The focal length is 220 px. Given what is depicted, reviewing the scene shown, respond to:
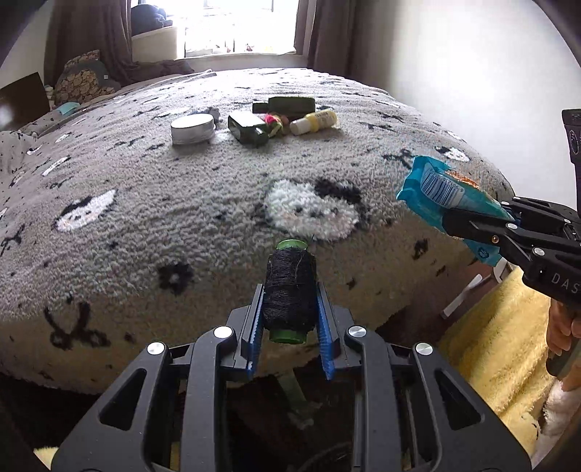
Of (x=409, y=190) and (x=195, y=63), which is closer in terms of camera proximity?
(x=409, y=190)

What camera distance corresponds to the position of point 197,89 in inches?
22.01

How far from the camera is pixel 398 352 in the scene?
0.229 ft

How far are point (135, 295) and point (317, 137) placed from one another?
0.971ft

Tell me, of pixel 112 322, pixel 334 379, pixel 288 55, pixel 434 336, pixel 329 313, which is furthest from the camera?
pixel 288 55

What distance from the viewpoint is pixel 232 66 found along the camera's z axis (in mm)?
1307

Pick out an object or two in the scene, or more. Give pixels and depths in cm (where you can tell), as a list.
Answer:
- grey patterned blanket (182, 203): 18.2 cm
- yellow rug (498, 345)
- round tin (193, 128): 25.6 cm
- pink-yellow toy (273, 122): 28.9 cm
- yellow bottle (316, 122): 31.2 cm

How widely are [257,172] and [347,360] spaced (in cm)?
19.4

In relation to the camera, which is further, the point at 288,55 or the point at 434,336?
the point at 288,55

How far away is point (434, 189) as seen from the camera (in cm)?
12.1

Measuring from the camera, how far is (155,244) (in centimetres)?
15.5

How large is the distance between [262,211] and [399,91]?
175.3 cm

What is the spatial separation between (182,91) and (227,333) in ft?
2.529

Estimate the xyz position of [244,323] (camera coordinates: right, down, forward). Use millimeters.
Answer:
(-19, 37, 85)

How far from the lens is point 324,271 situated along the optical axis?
180 millimetres

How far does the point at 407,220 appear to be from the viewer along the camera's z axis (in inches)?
8.32

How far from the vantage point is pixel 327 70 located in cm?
145.2

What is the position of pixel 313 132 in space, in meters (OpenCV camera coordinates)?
(0.035, -0.156, 0.321)
